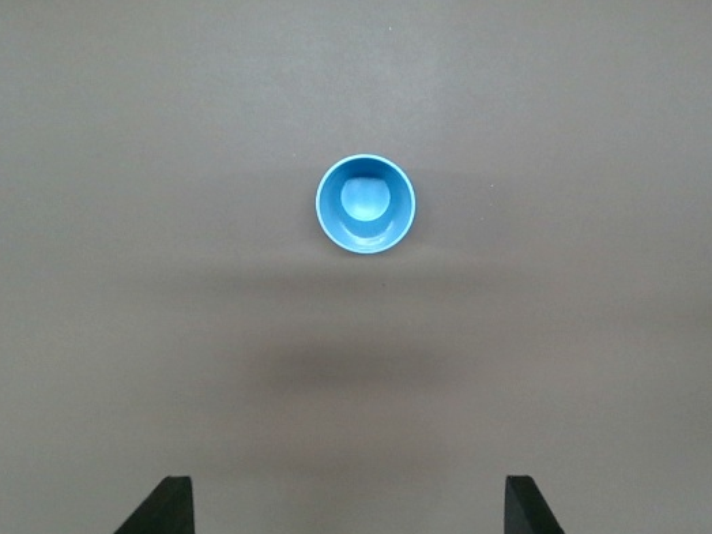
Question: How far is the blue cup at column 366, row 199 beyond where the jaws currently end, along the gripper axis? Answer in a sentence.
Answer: The approach-axis offset between the TCP and the blue cup at column 366, row 199 is 357 mm.

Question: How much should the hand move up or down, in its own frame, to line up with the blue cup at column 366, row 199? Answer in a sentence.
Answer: For the arm to point straight at the blue cup at column 366, row 199, its up/down shift in the gripper frame is 116 mm up.

